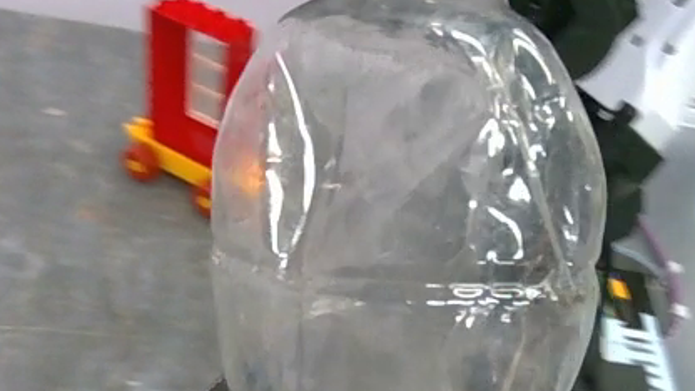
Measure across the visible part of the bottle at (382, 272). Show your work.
Actual span ≈ 5.0 cm
Opposite edges: (213, 272), (593, 272)
Apparent span = 593 - 213 = 380 px
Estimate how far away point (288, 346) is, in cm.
8.8
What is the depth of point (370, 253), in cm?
8.4
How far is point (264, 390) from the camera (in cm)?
9.2
